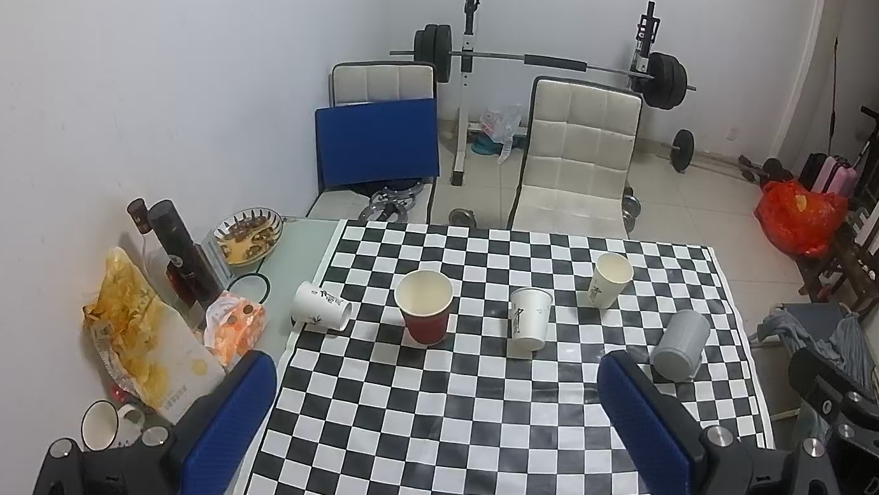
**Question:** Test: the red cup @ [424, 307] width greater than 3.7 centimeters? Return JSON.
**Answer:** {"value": true}

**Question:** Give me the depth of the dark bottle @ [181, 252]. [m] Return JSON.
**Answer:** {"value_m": 0.556}

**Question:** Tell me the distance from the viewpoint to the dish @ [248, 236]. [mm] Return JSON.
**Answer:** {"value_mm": 822}

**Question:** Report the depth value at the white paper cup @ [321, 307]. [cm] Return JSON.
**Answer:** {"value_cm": 63.4}

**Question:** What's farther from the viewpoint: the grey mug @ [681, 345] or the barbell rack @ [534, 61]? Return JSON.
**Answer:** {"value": "barbell rack"}

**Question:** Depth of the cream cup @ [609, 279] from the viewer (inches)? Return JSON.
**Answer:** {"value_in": 24.8}

